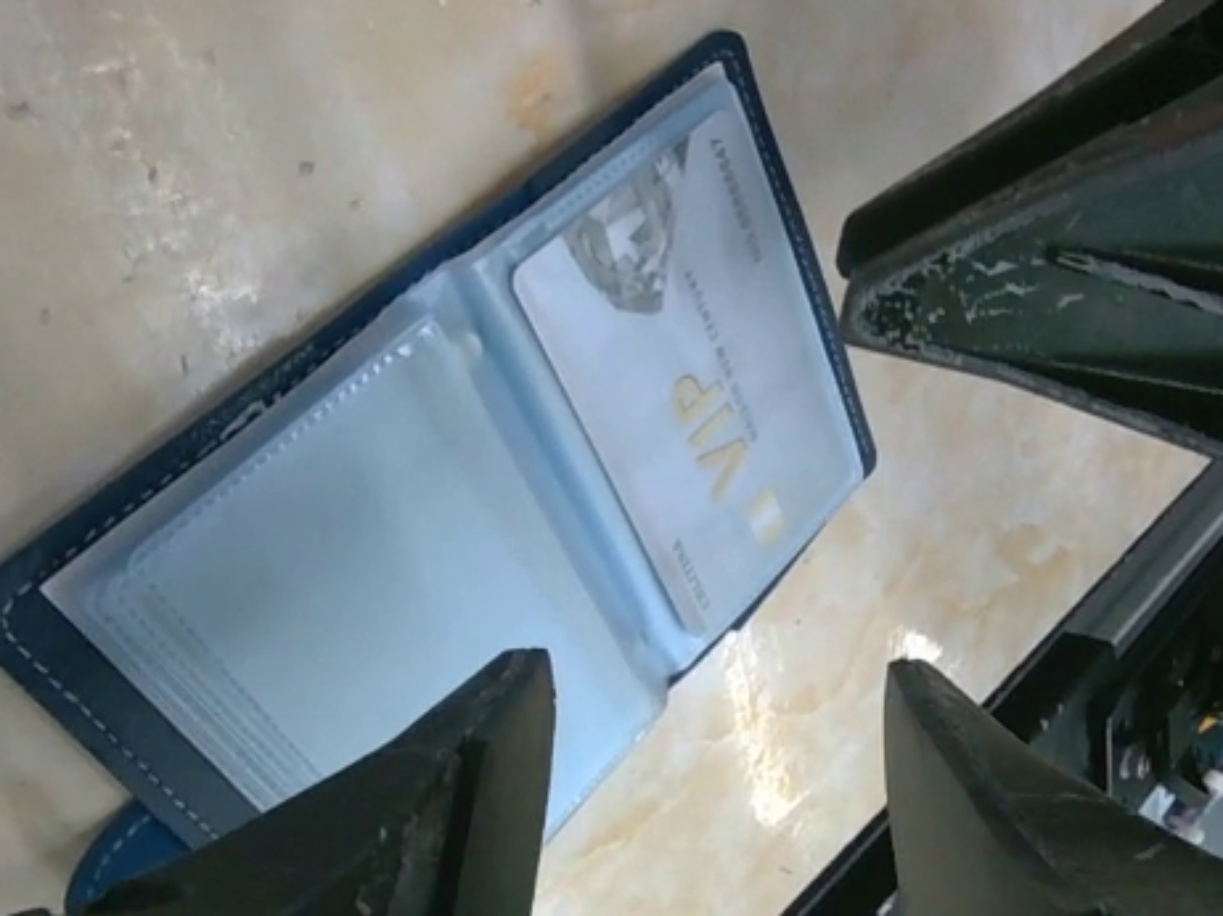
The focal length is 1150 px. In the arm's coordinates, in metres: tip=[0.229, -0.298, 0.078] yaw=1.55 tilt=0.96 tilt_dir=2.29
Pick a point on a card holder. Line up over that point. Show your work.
Card holder: at (538, 461)
Where the gripper would land: (466, 595)
Error right in the picture ≈ 0.015 m
Error up in the picture ≈ 0.019 m
Picture right, in the arm's axes = (cos(yaw), sin(yaw)) = (cos(1.55), sin(1.55)) = (0.021, 1.000)
Picture up, in the arm's axes = (-sin(yaw), cos(yaw)) = (-1.000, 0.021)
Move = error right × picture right + error up × picture up = 0.015 × (0.021, 1.000) + 0.019 × (-1.000, 0.021) = (-0.019, 0.015) m
Goal = tip + move = (0.229, -0.298) + (-0.019, 0.015) = (0.210, -0.283) m
Length of the move = √((-0.019)² + 0.015²) = 0.024 m
Already lined up (within 0.02 m)? 0.024 ≥ 0.02, so no
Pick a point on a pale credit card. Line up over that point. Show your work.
Pale credit card: at (663, 295)
Where the gripper would land: (466, 595)
Error right in the picture ≈ 0.042 m
Error up in the picture ≈ 0.045 m
Picture right, in the arm's axes = (cos(yaw), sin(yaw)) = (cos(1.55), sin(1.55)) = (0.021, 1.000)
Picture up, in the arm's axes = (-sin(yaw), cos(yaw)) = (-1.000, 0.021)
Move = error right × picture right + error up × picture up = 0.042 × (0.021, 1.000) + 0.045 × (-1.000, 0.021) = (-0.044, 0.043) m
Goal = tip + move = (0.229, -0.298) + (-0.044, 0.043) = (0.185, -0.255) m
Length of the move = √((-0.044)² + 0.043²) = 0.062 m
Already lined up (within 0.02 m)? 0.062 ≥ 0.02, so no
